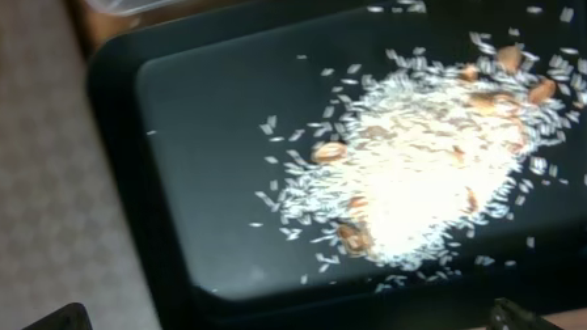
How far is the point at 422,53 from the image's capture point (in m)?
0.238

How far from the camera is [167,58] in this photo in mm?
240

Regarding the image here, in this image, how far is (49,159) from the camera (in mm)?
251

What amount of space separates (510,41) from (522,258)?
5.03 inches

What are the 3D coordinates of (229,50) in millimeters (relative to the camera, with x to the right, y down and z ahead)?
(-36, -64, 239)

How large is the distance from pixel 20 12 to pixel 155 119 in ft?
0.312

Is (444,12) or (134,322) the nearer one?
(444,12)

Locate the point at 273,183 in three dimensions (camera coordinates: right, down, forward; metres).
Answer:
(-0.012, 0.011, 0.252)

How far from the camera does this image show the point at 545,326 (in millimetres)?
78

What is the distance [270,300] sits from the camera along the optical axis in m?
0.265

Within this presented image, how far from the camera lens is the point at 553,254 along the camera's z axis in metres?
0.258

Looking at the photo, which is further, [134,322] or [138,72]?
[134,322]

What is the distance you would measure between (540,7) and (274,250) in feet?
0.657

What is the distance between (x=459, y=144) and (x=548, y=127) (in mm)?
52

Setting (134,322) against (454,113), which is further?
(134,322)

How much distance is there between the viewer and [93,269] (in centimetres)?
26.3

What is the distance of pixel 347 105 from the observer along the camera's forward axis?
24.3cm

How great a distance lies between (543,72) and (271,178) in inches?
6.36

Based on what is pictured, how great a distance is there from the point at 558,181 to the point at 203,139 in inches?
8.20

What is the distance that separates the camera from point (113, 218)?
0.257 metres

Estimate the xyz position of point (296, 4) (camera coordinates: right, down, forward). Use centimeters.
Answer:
(0.2, -8.5, 23.0)
